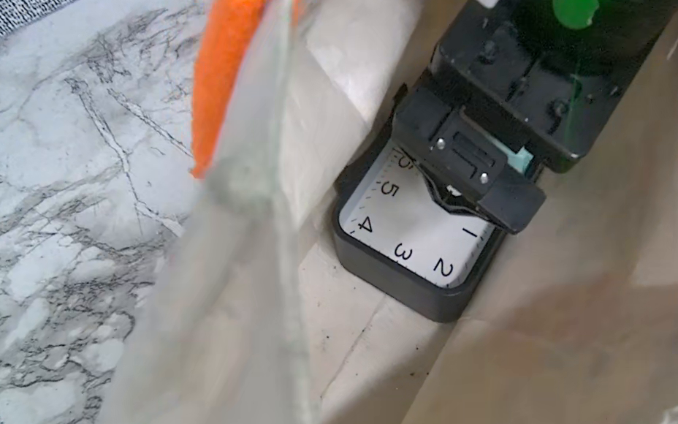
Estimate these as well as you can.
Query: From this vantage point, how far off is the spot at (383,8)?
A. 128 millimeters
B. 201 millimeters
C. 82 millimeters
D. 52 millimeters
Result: B
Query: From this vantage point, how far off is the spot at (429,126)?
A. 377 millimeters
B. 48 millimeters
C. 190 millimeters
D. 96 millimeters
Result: C
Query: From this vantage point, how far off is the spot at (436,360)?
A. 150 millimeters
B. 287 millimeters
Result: B
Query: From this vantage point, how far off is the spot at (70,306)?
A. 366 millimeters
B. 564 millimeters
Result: A
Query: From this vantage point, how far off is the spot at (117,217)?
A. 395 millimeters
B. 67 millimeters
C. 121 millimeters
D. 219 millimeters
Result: A
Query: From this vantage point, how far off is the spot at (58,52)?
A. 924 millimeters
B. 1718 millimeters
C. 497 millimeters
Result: C
